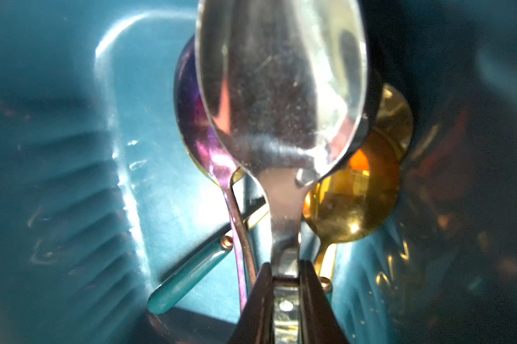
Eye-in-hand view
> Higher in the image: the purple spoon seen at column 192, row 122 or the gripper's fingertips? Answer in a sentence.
In the image, the purple spoon seen at column 192, row 122 appears higher than the gripper's fingertips.
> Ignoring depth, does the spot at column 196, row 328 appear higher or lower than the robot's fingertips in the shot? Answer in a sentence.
The spot at column 196, row 328 is lower in the shot.
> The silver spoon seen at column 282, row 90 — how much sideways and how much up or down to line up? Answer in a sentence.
Jog 2 mm to the left and 77 mm up.
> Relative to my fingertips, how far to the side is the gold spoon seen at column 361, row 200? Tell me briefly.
32 mm to the right.
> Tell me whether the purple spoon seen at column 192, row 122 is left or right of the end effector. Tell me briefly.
Looks like left.
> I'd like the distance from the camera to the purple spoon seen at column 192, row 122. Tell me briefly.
About 87 mm.
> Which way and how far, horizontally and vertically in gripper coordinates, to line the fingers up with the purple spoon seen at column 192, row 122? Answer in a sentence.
In the gripper's own frame, pointing the fingers straight at the purple spoon seen at column 192, row 122 calls for a shift of 41 mm to the left and 62 mm up.
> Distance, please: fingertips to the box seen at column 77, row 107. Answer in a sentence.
I'd put it at 129 mm.
